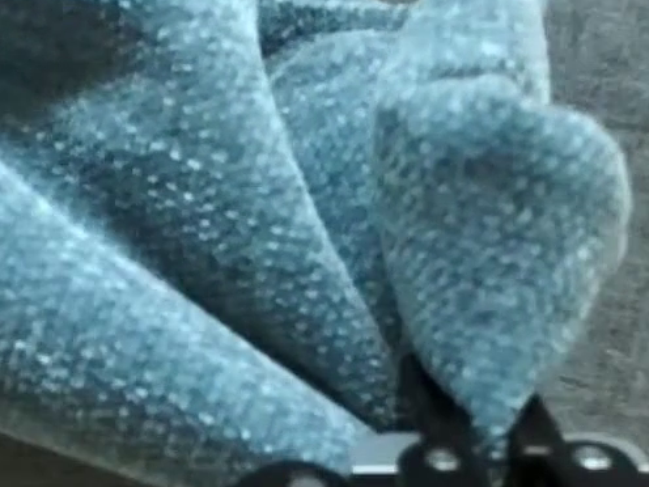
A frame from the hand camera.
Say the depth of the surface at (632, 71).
30.2 cm
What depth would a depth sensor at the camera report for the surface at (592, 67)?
30.1 cm
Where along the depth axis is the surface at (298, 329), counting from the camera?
15.6 cm
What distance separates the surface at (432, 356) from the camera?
14.9 cm
